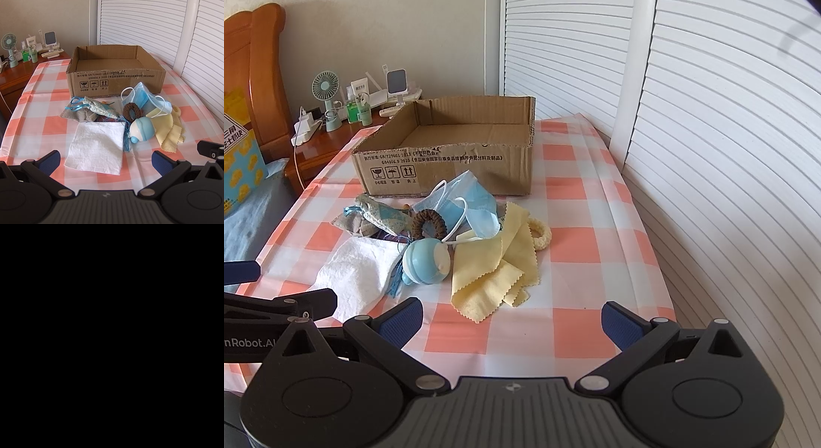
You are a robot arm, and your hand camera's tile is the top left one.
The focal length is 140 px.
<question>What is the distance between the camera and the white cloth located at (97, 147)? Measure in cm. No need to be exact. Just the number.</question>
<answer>24</answer>
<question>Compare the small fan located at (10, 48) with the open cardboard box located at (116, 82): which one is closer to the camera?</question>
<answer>open cardboard box</answer>
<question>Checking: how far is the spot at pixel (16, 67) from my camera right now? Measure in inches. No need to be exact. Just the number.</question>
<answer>25</answer>
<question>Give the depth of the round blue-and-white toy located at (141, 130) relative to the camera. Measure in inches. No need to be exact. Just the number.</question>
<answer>10</answer>
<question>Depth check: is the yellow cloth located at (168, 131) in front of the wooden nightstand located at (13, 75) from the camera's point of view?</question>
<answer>Yes</answer>
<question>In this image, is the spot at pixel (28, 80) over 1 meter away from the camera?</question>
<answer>No</answer>
